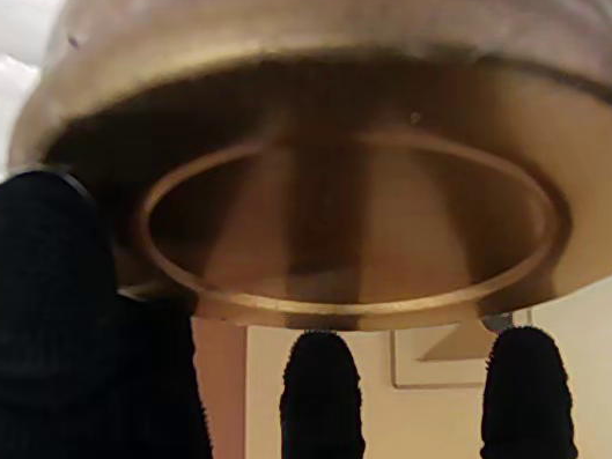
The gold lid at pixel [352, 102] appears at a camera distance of 6.4 cm.
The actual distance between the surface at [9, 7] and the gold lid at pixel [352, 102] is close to 15.5 cm.
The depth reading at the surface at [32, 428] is 7.5 cm.
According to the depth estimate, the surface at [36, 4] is 18.2 cm from the camera.
